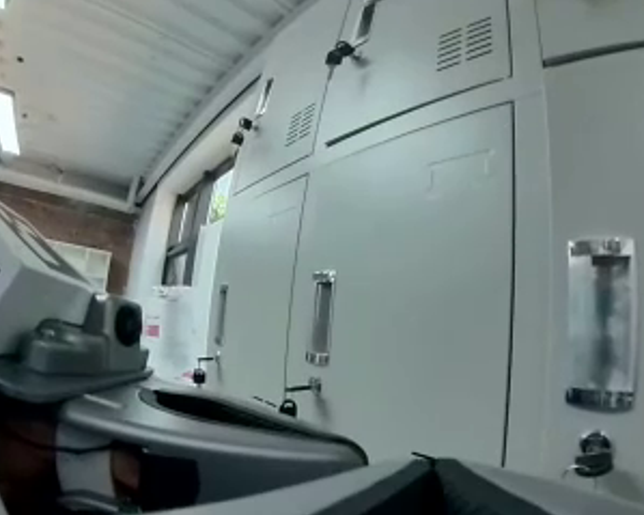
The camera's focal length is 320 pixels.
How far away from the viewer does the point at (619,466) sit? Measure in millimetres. 119 mm
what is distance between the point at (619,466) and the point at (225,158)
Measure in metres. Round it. 3.57 m
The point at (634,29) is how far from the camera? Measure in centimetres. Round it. 16 cm
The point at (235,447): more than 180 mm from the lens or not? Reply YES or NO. NO
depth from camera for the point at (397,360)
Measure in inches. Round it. 11 in
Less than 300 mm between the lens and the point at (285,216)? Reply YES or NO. NO
